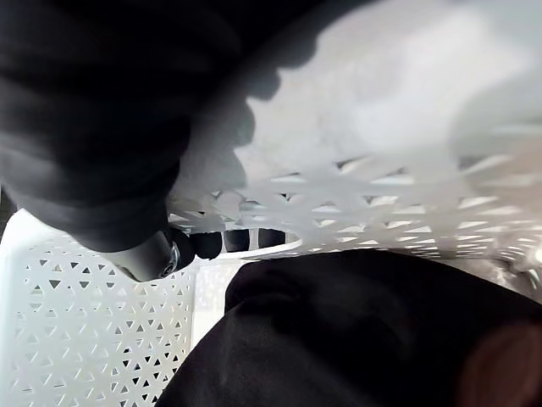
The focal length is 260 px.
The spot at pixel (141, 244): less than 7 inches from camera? yes
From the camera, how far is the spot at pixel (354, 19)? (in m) It's roughly 0.035 metres from the lens.
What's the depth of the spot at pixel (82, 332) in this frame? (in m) Maybe 0.182 metres.
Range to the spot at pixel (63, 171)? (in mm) 45 millimetres.
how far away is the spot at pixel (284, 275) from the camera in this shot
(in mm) The spot at pixel (284, 275) sits about 159 millimetres away.
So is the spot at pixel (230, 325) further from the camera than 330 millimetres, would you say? no
